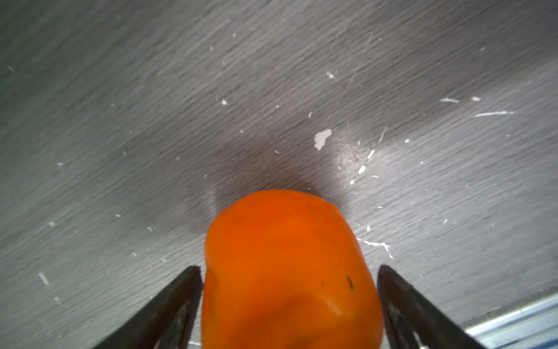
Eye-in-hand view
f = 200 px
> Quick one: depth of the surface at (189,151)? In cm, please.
9.5
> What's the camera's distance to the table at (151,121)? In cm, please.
8.9
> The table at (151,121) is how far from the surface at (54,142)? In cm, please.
4.6
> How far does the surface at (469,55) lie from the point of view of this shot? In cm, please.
8.8
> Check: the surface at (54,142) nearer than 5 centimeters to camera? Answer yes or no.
No
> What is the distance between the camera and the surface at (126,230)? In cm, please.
10.7
